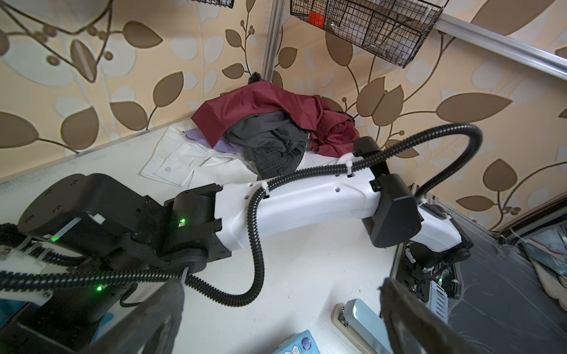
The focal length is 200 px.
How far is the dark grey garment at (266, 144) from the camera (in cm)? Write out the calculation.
Real span ≈ 16.1 cm
Endpoints: (249, 160), (292, 121)
Span in the image = √((292 − 249)² + (160 − 121)²) = 58 px
Distance from the camera = focal length × real span / span in the image = 200 × 16.1 / 58 = 55.5 cm
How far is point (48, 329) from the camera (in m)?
0.166
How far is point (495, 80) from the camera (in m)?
0.508
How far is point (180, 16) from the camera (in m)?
0.506
